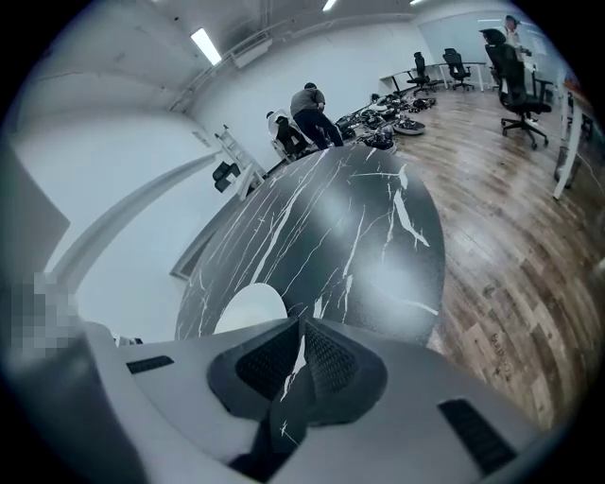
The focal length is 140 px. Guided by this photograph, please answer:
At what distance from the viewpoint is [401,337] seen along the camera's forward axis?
87 millimetres

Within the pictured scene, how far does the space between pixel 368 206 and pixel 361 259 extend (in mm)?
81

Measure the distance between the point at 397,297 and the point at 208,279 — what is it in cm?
45.3

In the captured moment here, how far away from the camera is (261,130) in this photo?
124.39 inches

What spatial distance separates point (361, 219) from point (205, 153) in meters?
3.566

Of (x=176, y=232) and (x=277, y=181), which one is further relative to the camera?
(x=176, y=232)

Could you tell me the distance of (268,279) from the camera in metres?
0.215

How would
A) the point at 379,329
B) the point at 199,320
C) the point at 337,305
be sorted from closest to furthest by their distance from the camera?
the point at 379,329 → the point at 337,305 → the point at 199,320

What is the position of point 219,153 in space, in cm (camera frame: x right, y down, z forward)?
(-221.6, -244.7, 313.8)

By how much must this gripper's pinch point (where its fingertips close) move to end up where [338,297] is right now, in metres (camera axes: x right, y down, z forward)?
(0.044, 0.000, 0.032)

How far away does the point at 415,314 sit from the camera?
0.296 ft

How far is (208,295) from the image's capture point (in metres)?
0.318

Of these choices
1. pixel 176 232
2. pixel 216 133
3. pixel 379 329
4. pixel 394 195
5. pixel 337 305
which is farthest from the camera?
pixel 216 133

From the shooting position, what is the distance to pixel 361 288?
13.0 centimetres

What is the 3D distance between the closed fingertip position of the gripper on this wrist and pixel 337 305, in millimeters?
50

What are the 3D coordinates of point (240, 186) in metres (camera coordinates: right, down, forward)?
(-0.394, -0.371, 0.833)

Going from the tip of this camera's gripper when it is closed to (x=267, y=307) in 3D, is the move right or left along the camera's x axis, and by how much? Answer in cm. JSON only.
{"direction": "left", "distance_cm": 3.3}

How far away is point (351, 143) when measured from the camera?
86.43 inches

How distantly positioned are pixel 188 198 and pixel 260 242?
6.892ft

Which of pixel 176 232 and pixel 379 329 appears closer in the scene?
pixel 379 329

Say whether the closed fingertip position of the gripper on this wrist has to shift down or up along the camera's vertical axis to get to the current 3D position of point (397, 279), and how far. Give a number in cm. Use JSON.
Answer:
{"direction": "up", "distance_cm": 2.2}

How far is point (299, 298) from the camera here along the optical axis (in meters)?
0.165

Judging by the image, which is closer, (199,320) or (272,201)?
(199,320)

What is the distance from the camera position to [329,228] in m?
0.202

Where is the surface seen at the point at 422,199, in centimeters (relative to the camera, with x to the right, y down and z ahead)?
(14.2, -5.4, 13.8)

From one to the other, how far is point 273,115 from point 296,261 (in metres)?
2.704

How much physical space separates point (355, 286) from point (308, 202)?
0.193 meters
